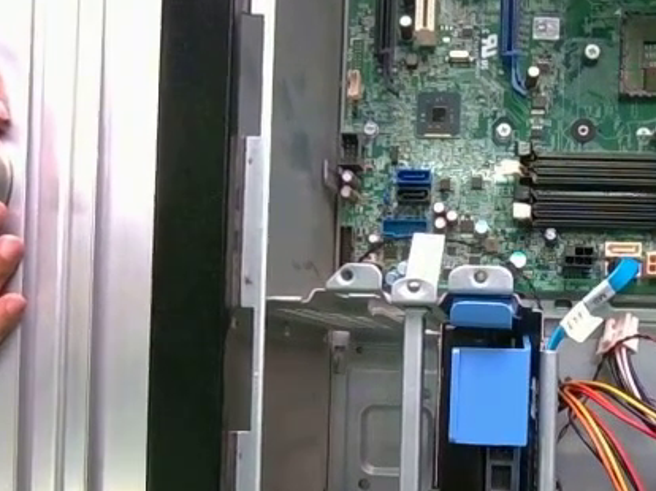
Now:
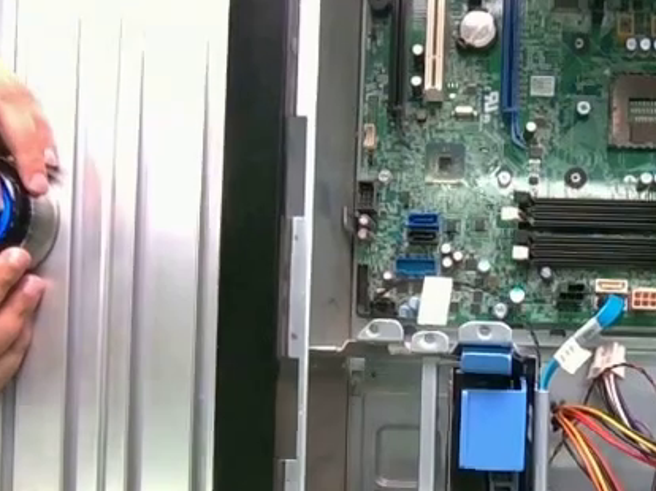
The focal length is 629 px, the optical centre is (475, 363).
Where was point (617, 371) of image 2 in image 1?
[629, 344]
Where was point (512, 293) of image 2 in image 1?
[512, 258]
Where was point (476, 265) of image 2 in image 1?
[472, 227]
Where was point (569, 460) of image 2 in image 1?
[577, 443]
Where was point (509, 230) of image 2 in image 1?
[509, 188]
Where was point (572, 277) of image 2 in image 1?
[579, 241]
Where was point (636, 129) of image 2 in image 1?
[650, 75]
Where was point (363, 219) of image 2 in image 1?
[347, 175]
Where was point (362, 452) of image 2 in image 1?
[346, 436]
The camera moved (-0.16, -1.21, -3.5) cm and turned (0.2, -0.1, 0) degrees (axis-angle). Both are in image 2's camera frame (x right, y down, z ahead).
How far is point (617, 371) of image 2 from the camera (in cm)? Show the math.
In image 1: (629, 344)
Lens distortion: small
Corrected for the turn = (629, 344) rotated by (-0.2, 0.1, 0) degrees = (630, 346)
Disparity in y = 346 − 371 = -25 px
Pixels from centre = 346 − 363 = -17 px
Depth = (focal length × move down − pixels from centre × move ahead) ÷ disparity = (629 × (-1.21) − (-17) × (-3.5)) ÷ (-25) = (-761.09 − 59.5) ÷ (-25) = -820.59 ÷ (-25) = 32.8 cm
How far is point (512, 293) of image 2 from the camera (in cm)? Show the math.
In image 1: (512, 258)
Lens distortion: small
Corrected for the turn = (512, 258) rotated by (-0.2, 0.1, 0) degrees = (513, 260)
Disparity in y = 260 − 293 = -33 px
Pixels from centre = 260 − 363 = -103 px
Depth = (focal length × move down − pixels from centre × move ahead) ÷ disparity = (629 × (-1.21) − (-103) × (-3.5)) ÷ (-33) = (-761.09 − 360.5) ÷ (-33) = -1121.59 ÷ (-33) = 34.0 cm
